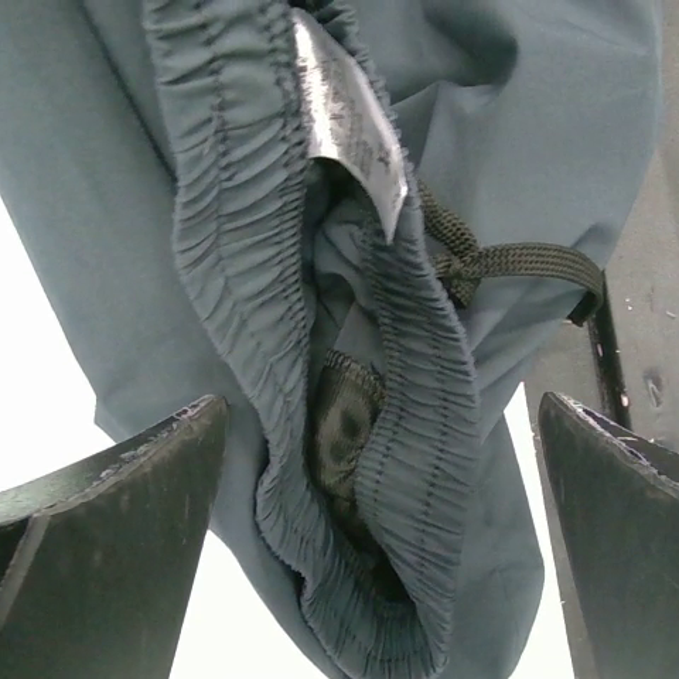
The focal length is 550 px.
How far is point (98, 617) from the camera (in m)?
0.084
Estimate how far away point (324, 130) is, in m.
0.134
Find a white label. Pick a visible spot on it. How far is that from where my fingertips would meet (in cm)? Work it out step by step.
Where the fingertips would meet: at (382, 409), depth ≈ 14.9 cm
White label: at (348, 126), depth ≈ 13.1 cm
Ahead = object depth − fingertip depth = 13.1 − 14.9 = -1.8 cm
Right of the fingertips ≈ -0.8 cm
Down from the fingertips ≈ -6.9 cm
Straight-line distance = √(ahead² + right² + down²) = √((-1.8)² + (-0.8)² + (-6.9)²) = 7.2 cm
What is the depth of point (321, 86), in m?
0.129
